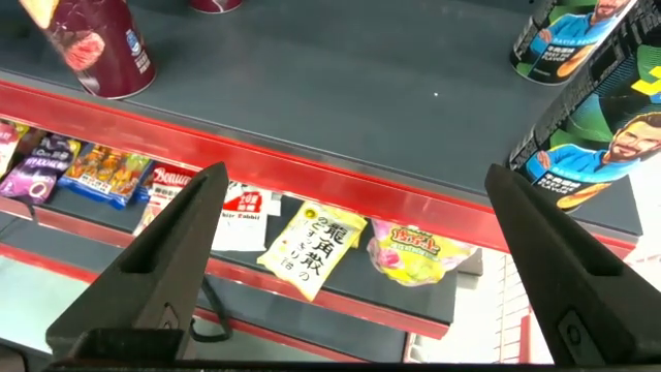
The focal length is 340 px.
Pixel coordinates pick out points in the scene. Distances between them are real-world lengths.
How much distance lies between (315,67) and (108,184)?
23.51 inches

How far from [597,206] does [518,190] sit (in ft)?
0.761

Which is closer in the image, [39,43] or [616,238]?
[616,238]

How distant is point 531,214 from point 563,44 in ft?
0.997

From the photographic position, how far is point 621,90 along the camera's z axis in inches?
7.09

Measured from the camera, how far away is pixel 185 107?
306 millimetres

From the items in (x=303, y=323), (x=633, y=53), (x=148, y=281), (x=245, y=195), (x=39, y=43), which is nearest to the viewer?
(x=148, y=281)

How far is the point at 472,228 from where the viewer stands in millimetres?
279

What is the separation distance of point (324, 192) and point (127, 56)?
20.3 cm

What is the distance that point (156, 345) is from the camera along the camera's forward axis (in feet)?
0.209

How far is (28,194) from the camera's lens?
0.720 m

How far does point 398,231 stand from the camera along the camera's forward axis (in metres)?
0.581

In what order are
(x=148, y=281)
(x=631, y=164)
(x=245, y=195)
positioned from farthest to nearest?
(x=245, y=195) → (x=631, y=164) → (x=148, y=281)

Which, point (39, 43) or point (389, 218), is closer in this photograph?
point (389, 218)

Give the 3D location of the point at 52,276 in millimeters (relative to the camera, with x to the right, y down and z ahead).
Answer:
(-963, 316, 1177)

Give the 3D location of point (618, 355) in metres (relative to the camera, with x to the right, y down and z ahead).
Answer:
(0.057, 0.033, 0.066)

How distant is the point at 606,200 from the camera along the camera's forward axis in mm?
277

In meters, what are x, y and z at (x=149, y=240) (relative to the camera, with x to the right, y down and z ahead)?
(-0.045, 0.014, 0.085)

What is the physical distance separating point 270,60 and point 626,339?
34.7 centimetres

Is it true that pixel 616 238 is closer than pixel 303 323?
Yes

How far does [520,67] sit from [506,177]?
0.305 m

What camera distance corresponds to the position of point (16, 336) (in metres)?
1.090

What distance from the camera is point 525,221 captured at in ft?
0.328
